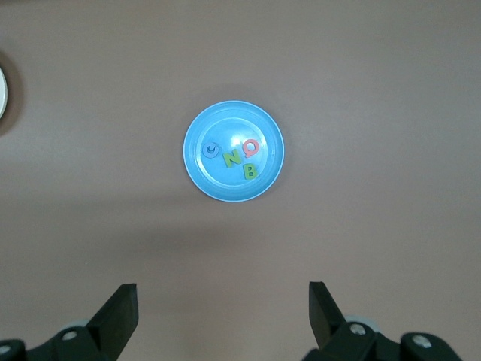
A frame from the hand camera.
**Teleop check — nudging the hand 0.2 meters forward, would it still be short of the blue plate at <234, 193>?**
yes

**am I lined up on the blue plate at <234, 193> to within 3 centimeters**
yes

